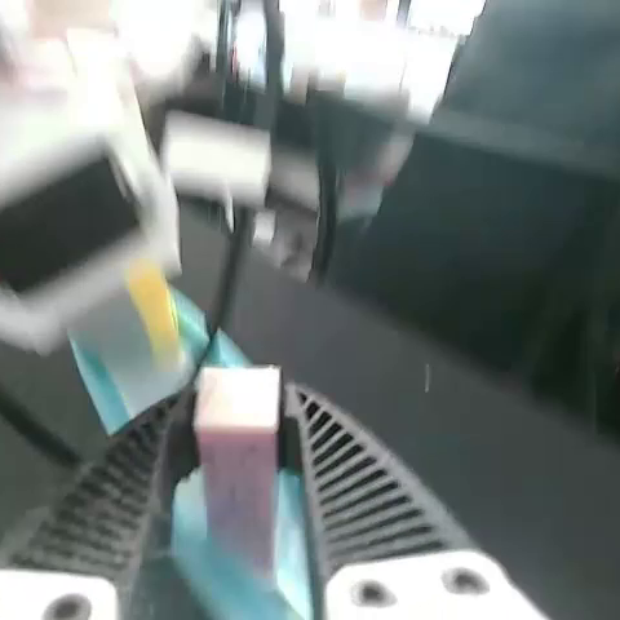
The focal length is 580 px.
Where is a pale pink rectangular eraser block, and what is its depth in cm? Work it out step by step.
Pixel: (238, 485)
Edges: (204, 470), (277, 473)
Size in the image = √((277 - 204)² + (473 - 470)²) = 73 px
True size ≈ 1.6 cm
Depth = focal length × true size / size in the image = 580 × 1.6 / 73 = 12.7 cm
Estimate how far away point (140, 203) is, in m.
0.117
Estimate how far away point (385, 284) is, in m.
0.838
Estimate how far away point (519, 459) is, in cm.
41.8
